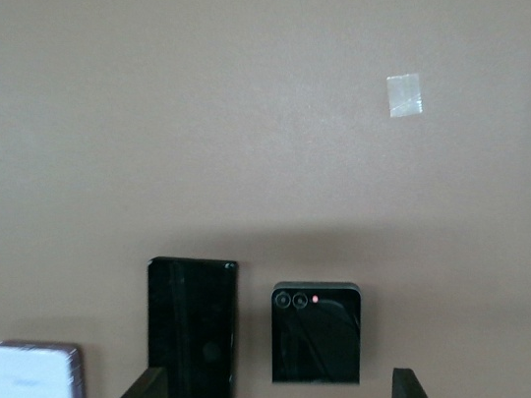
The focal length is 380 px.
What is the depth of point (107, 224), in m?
0.31
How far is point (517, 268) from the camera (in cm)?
30.5
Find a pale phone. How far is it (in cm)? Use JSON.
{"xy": [32, 392], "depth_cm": 31.5}
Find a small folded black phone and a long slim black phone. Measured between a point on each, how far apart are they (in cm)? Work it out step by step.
Small folded black phone: at (316, 332), depth: about 29.9 cm
Long slim black phone: at (192, 348), depth: about 31.3 cm
Offset in the image plane: about 10.3 cm
Depth offset = 31.3 - 29.9 = 1.4 cm
Straight-line distance = sqrt(offset in the image plane^2 + depth offset^2) = sqrt(10.3^2 + 1.4^2) = 10.4 cm
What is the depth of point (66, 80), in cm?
29.3
